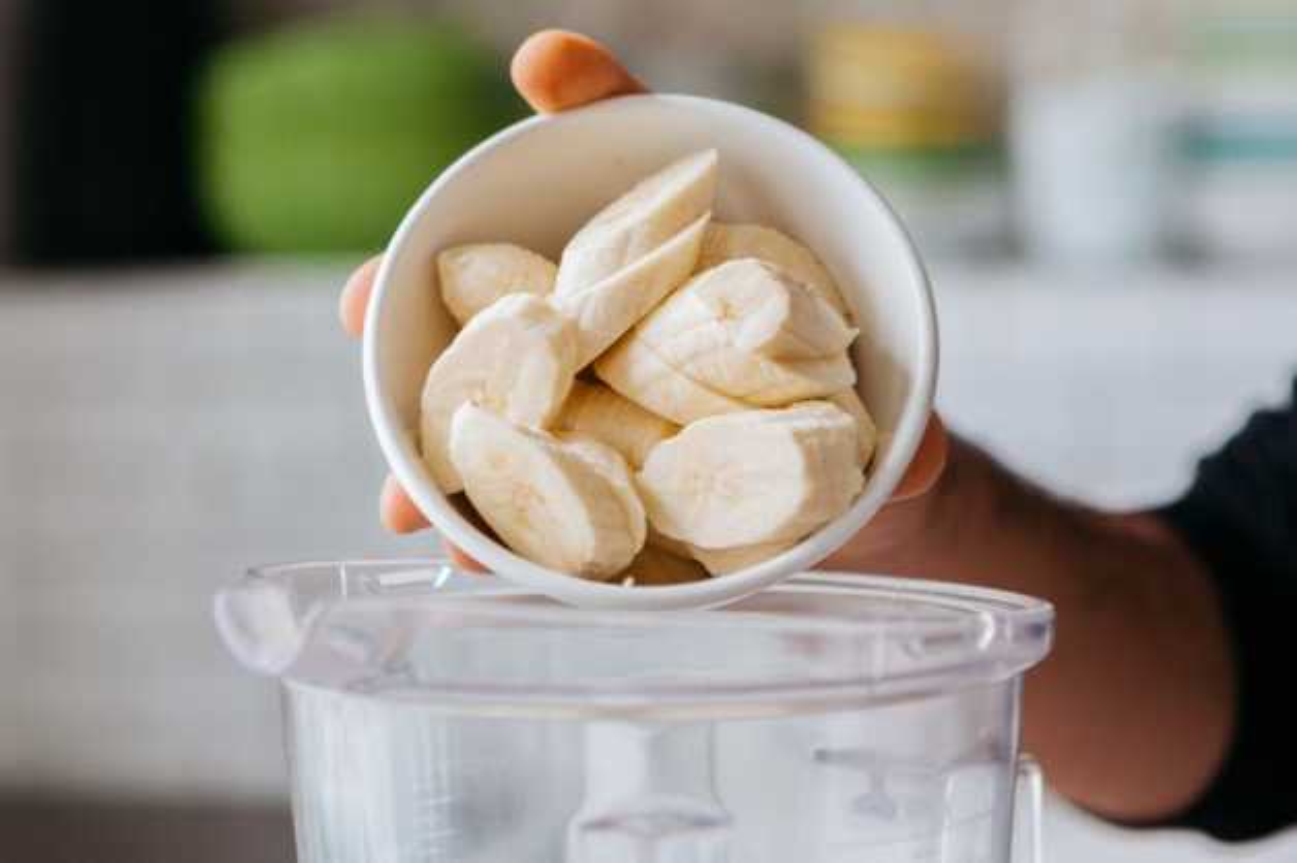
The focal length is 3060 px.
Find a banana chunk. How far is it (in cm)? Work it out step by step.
Pixel: (748, 335)
Endpoints: (649, 314), (849, 360)
Span in pixels = sqrt((849 - 649)^2 + (360 - 314)^2) = 205 px
Actual span ≈ 4.2 cm
Distance from the camera = focal length * actual span / span in pixels = 3060 * 4.2 / 205 = 62.7 cm
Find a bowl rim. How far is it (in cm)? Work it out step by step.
Pixel: (651, 593)
Endpoints: (370, 407), (936, 370)
Span in pixels = sqrt((936 - 370)^2 + (407 - 370)^2) = 567 px
Actual span ≈ 11.4 cm
Distance from the camera = focal length * actual span / span in pixels = 3060 * 11.4 / 567 = 61.5 cm
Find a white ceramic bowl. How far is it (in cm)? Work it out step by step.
Pixel: (562, 199)
Endpoints: (376, 290), (930, 294)
Span in pixels = sqrt((930 - 376)^2 + (294 - 290)^2) = 554 px
Actual span ≈ 12.1 cm
Distance from the camera = focal length * actual span / span in pixels = 3060 * 12.1 / 554 = 66.8 cm
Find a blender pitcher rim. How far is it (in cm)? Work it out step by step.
Pixel: (471, 608)
Endpoints: (217, 620), (1048, 645)
Span in pixels = sqrt((1048 - 217)^2 + (645 - 620)^2) = 831 px
Actual span ≈ 15.4 cm
Distance from the camera = focal length * actual span / span in pixels = 3060 * 15.4 / 831 = 56.7 cm
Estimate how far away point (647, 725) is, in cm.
56.3
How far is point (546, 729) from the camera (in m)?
0.567
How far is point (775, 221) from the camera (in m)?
0.685
